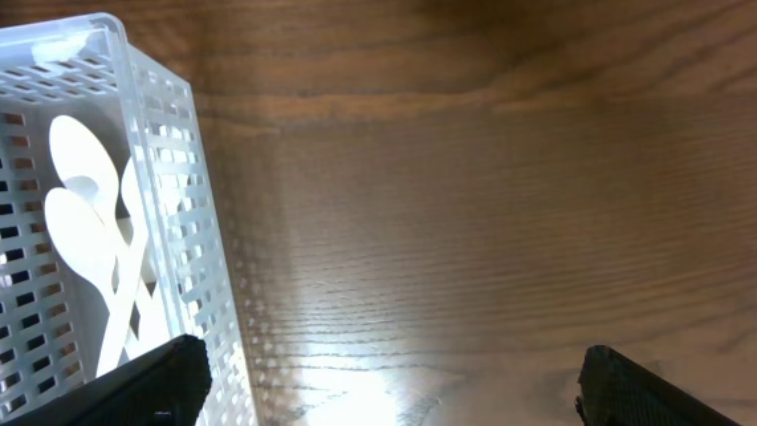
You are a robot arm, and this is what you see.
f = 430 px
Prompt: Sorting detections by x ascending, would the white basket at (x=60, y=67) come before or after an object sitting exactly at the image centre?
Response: Before.

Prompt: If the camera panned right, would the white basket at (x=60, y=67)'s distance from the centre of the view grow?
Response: Yes.

